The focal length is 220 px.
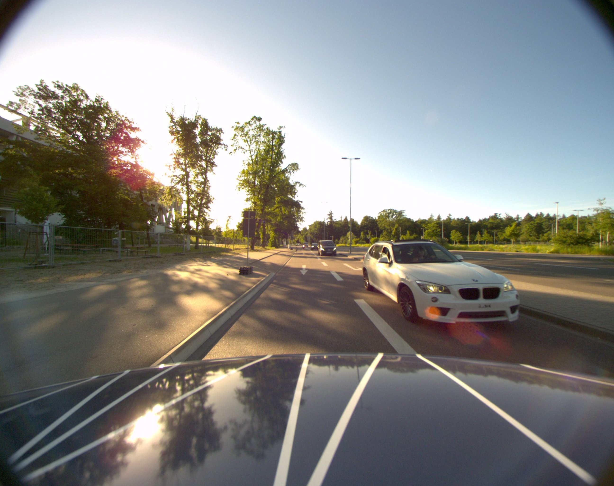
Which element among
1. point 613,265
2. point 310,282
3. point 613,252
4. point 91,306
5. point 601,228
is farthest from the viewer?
point 601,228

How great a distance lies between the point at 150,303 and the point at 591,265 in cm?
2252

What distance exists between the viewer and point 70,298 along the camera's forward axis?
5.76 meters

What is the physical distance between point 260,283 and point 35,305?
5759 mm

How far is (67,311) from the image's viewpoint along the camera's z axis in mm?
4809

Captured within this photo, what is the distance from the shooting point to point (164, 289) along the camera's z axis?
279 inches

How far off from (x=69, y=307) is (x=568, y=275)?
1739 centimetres

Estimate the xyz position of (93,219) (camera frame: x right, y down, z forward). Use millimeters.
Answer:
(-24725, -2982, 24813)

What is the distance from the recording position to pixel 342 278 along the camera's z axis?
32.4 feet

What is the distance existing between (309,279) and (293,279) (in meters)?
0.80

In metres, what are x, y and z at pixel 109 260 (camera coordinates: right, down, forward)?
(-13.72, 1.06, 14.90)

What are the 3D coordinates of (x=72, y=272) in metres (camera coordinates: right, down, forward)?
(-10.69, 1.20, 9.77)

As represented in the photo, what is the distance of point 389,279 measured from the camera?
191 inches

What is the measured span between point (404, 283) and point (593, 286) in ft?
26.5

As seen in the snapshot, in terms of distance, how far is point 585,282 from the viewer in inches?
311

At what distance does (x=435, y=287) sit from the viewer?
4069 millimetres

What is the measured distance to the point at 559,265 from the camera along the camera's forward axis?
12.8 metres

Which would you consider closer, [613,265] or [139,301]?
[139,301]

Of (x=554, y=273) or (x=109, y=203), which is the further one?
(x=109, y=203)

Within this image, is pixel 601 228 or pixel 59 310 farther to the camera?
pixel 601 228

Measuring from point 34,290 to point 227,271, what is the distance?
6.68m

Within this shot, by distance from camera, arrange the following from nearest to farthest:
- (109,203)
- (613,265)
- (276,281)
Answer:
(276,281) < (613,265) < (109,203)

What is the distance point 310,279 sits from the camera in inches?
396
